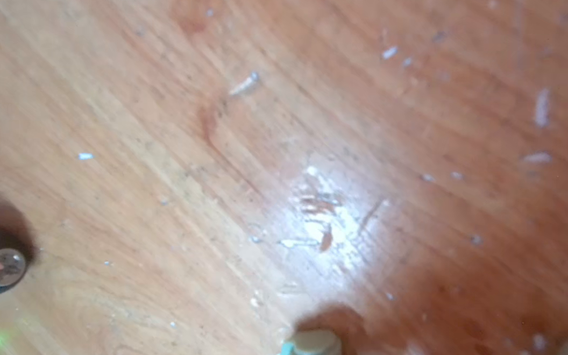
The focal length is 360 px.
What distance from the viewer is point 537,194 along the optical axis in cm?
5.8

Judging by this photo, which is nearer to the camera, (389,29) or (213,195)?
(389,29)

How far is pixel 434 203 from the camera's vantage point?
0.219ft

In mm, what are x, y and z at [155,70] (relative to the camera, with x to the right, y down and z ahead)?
(-29, -23, 89)

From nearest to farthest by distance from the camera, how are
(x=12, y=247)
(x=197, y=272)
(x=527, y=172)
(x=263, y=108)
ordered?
1. (x=527, y=172)
2. (x=263, y=108)
3. (x=197, y=272)
4. (x=12, y=247)

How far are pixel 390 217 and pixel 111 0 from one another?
7.7 centimetres

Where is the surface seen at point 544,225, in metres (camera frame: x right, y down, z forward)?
(0.046, 0.008, 0.059)

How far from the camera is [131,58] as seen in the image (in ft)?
0.30

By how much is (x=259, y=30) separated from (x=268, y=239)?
4.3 cm

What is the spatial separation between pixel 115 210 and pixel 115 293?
0.03m

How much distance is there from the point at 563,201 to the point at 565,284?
0.049ft

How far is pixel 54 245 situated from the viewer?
131mm

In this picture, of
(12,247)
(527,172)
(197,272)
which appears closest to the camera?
(527,172)

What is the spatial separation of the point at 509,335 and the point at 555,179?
3.1 cm

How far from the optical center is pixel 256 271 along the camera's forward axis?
0.09 m

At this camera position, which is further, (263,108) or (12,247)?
(12,247)

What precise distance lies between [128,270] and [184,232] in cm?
3.0

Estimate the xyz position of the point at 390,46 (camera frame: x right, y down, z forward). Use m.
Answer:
(0.019, -0.021, 0.063)

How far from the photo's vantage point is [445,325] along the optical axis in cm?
7.2

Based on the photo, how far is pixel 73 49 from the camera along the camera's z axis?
99 mm

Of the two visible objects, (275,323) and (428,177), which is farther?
(275,323)

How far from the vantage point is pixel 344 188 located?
0.07 m

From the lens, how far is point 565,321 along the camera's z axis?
6.1 centimetres
